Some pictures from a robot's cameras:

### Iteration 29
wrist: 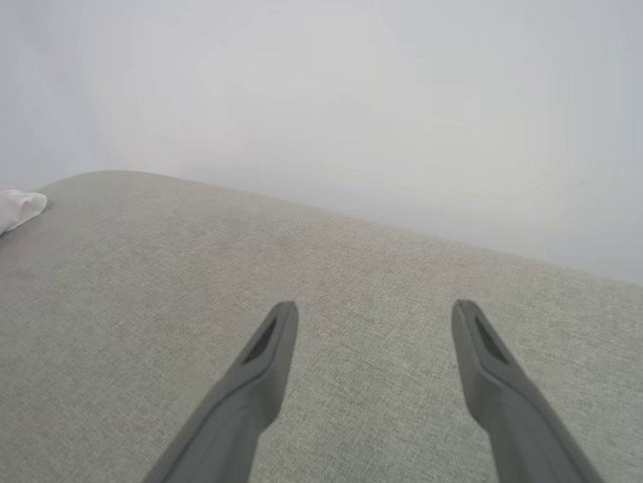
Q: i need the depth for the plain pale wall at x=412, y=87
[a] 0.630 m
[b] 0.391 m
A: b
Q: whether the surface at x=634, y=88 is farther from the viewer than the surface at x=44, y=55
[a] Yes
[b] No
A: b

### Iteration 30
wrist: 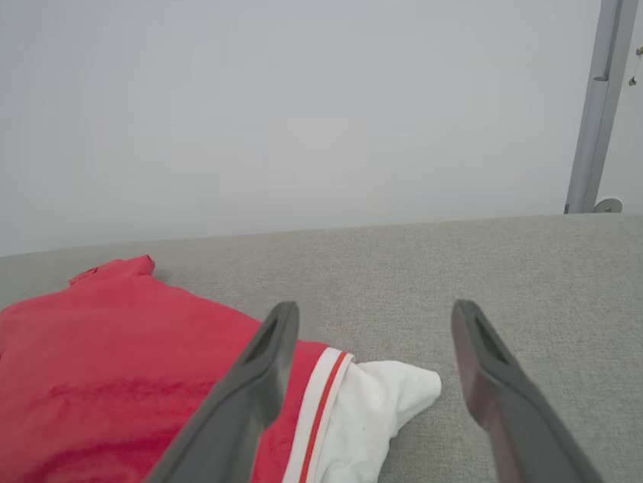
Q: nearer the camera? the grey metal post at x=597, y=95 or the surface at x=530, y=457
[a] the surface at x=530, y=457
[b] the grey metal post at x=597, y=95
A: a
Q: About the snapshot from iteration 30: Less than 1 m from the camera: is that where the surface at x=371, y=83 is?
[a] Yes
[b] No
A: a
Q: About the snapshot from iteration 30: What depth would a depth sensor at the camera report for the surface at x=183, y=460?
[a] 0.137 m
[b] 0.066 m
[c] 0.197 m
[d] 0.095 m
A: b

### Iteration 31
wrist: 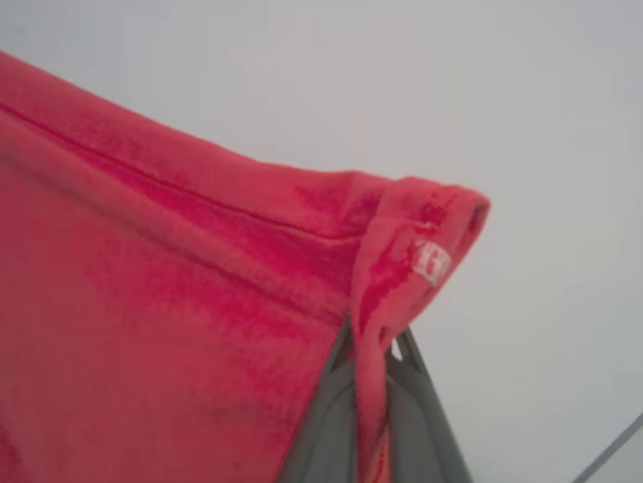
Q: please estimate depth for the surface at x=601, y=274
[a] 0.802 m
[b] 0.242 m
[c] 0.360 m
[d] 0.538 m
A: c
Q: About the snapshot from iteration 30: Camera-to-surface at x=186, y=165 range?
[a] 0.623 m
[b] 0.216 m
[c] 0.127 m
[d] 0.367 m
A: a
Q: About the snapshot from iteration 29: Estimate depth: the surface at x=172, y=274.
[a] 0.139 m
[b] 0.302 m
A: b
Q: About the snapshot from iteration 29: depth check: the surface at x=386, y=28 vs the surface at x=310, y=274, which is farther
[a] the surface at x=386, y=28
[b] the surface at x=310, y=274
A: a
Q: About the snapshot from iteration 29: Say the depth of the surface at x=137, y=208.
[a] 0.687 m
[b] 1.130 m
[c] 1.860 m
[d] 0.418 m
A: d
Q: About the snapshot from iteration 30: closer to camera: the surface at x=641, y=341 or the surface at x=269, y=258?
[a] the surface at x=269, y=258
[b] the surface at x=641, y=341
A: b
